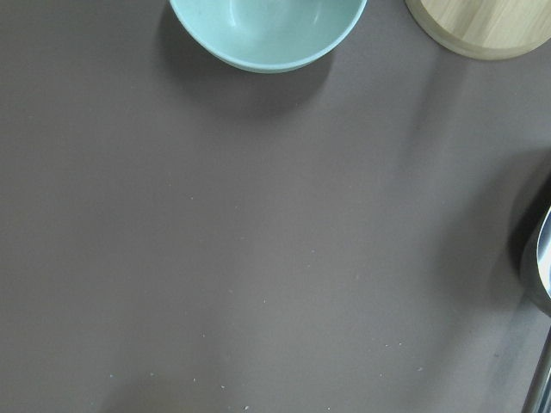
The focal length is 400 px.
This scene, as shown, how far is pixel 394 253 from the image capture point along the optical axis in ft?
1.028

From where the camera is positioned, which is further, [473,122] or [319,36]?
[473,122]

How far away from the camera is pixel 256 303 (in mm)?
308

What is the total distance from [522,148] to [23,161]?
388 mm

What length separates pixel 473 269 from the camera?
0.316 m

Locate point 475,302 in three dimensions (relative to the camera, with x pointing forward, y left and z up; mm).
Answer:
(316, -158, -77)

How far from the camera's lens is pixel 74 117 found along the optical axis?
0.301m

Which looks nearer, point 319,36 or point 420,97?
point 319,36

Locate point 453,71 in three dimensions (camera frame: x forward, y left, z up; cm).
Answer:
(31.6, -14.0, 10.6)

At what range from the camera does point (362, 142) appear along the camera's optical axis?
12.29 inches

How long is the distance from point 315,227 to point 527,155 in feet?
0.591

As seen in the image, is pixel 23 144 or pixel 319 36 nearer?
pixel 319 36

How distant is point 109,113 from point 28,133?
6.2 cm

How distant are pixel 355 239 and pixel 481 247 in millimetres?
102

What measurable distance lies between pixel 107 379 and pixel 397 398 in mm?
226

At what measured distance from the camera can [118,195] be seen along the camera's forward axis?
303 mm

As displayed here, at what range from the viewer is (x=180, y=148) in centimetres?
30.5

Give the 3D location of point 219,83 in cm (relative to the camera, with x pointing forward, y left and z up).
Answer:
(30.7, 4.4, 9.4)

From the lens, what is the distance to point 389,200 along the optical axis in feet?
1.028

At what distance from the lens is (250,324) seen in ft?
1.011

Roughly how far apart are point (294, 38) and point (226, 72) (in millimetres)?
57
